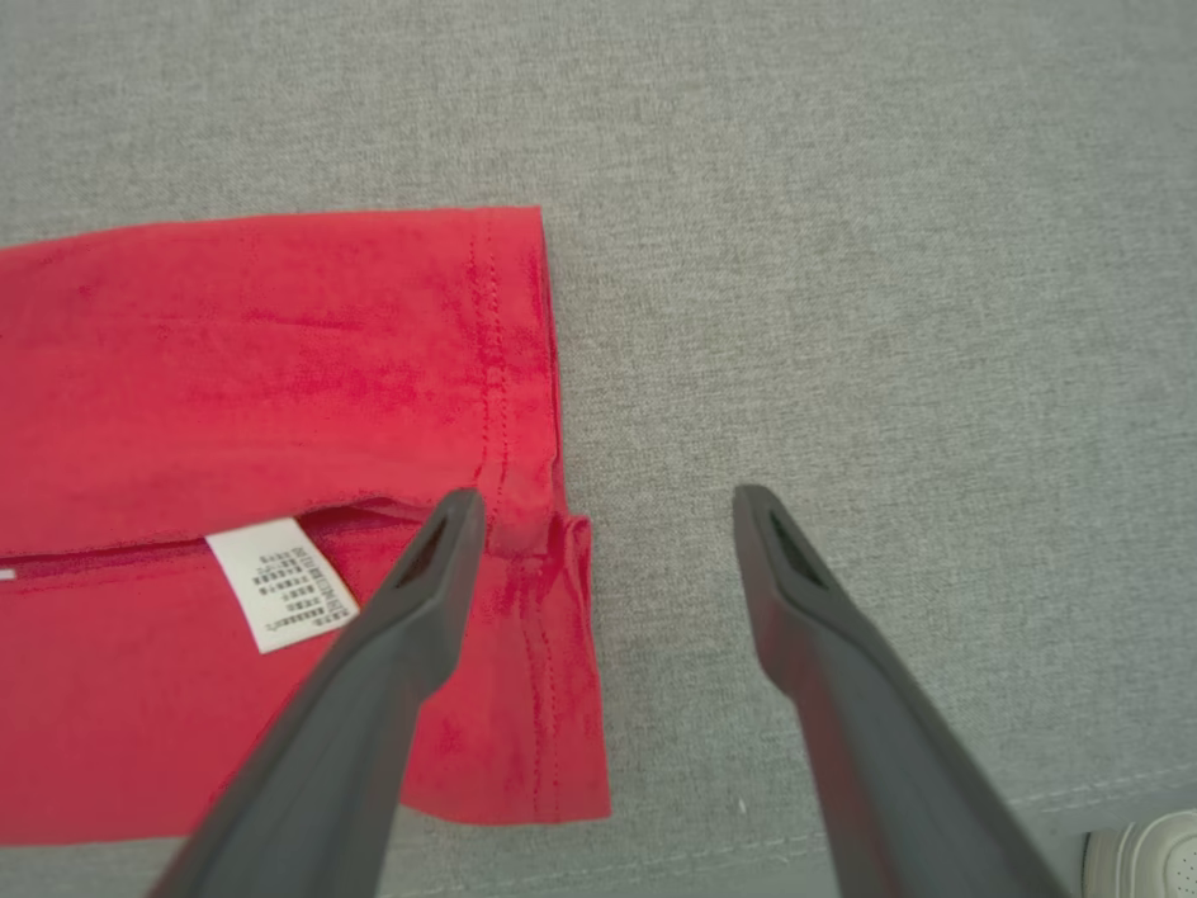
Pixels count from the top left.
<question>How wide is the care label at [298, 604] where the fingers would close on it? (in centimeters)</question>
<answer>2.3cm.</answer>
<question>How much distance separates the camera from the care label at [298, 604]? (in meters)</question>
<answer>0.144m.</answer>
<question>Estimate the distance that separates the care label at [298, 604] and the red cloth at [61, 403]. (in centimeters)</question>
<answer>7.7cm.</answer>
